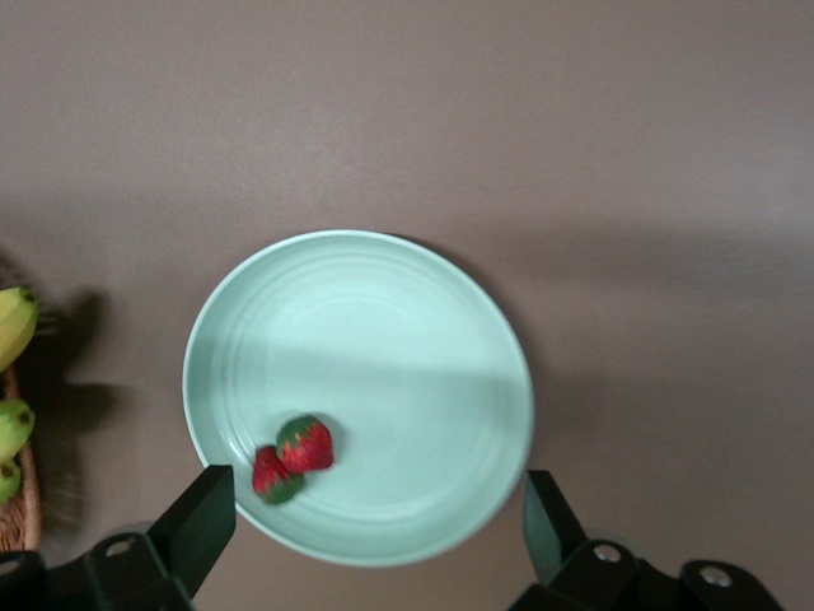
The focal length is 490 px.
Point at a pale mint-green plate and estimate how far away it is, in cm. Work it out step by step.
Pixel: (358, 330)
Opposite edges: (255, 255), (464, 539)
Size in pixels = √((464 − 255)² + (539 − 255)²) = 353 px
Physical size ≈ 19.9 cm
Distance from the camera = focal length × physical size / size in pixels = 490 × 19.9 / 353 = 27.6 cm
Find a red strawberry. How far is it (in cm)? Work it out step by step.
Pixel: (303, 439)
Opposite edges: (300, 417), (309, 470)
Size in pixels = √((309 − 300)² + (470 − 417)²) = 54 px
Physical size ≈ 3.0 cm
Distance from the camera = focal length × physical size / size in pixels = 490 × 3.0 / 54 = 27.2 cm
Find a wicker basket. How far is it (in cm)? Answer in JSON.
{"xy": [20, 514], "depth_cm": 32.7}
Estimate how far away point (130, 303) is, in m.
0.31
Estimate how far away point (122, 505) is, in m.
0.34
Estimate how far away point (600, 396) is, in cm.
28.1
